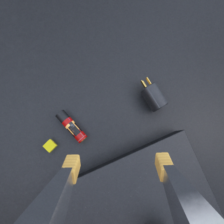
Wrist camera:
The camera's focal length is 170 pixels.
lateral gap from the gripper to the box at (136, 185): Right by 3.0 cm
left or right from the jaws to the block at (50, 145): Left
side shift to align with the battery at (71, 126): Left by 8.0 cm
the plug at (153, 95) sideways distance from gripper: Right by 6.7 cm
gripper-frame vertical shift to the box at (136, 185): Down by 14.8 cm
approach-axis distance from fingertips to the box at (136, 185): 11.5 cm
